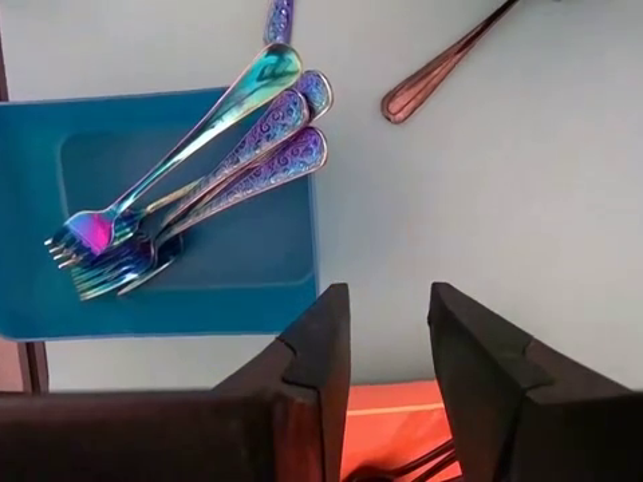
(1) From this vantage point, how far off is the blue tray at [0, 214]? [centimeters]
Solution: around 25.0cm
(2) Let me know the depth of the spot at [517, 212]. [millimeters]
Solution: around 266mm
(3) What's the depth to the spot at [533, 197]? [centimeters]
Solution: around 26.3cm
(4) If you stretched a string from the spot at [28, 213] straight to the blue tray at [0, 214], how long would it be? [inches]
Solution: around 0.8in
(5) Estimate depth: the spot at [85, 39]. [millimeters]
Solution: around 280mm
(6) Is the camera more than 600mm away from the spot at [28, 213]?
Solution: no
